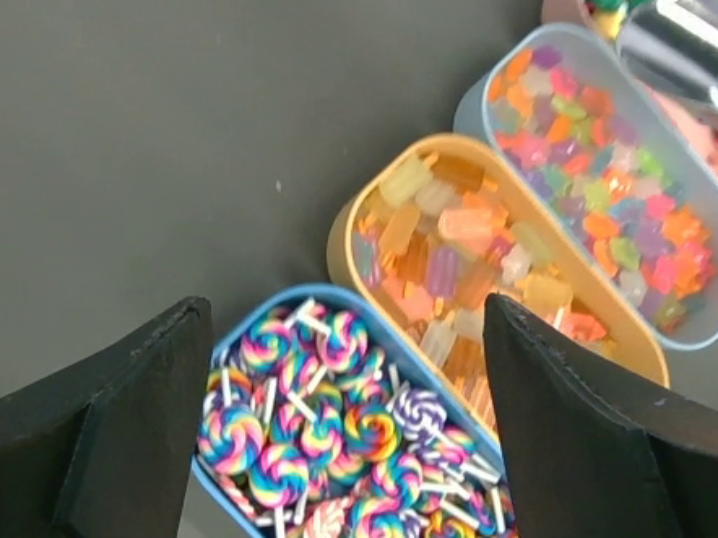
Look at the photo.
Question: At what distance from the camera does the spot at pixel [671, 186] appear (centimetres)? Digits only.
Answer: 37.6

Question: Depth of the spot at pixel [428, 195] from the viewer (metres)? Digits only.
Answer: 0.322

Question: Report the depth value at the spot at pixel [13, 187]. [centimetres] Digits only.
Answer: 28.2

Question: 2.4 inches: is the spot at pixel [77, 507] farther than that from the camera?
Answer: Yep

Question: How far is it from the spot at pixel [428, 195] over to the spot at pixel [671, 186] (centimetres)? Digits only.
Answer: 16.0

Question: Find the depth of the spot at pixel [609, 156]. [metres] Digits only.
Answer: 0.366

